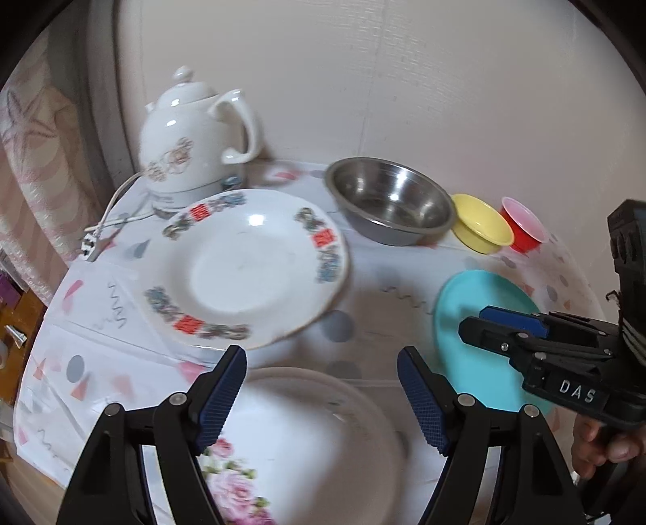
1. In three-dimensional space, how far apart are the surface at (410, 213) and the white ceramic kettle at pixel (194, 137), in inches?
12.1 inches
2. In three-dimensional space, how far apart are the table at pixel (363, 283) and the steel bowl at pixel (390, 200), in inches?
6.6 inches
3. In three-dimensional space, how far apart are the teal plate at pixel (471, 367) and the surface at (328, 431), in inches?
5.9 inches
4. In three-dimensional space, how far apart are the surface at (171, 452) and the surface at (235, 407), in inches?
4.7 inches
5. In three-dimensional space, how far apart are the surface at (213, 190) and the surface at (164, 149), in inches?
3.4 inches
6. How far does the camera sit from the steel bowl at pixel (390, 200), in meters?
0.349 meters
